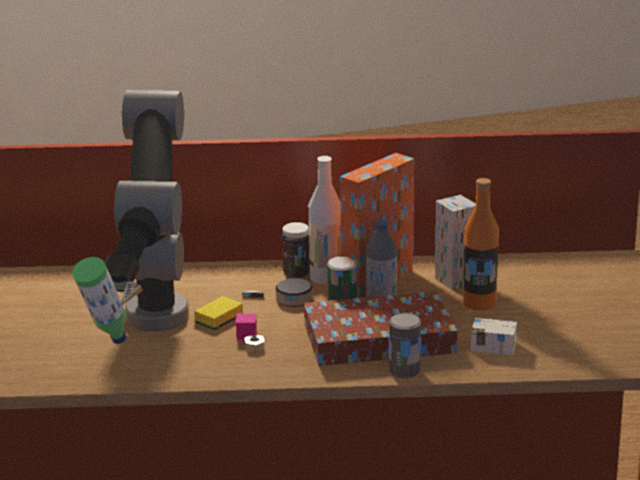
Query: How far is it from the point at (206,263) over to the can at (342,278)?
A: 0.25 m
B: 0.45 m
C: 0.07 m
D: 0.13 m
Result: B
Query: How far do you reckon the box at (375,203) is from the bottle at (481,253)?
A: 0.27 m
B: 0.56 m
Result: A
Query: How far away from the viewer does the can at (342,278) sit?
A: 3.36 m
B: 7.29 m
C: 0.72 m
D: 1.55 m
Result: A
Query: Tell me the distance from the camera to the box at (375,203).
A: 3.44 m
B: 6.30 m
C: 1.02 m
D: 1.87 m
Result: A
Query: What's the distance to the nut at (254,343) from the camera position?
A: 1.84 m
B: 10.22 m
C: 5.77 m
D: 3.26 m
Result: D
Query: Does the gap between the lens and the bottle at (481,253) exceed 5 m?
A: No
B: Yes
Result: A
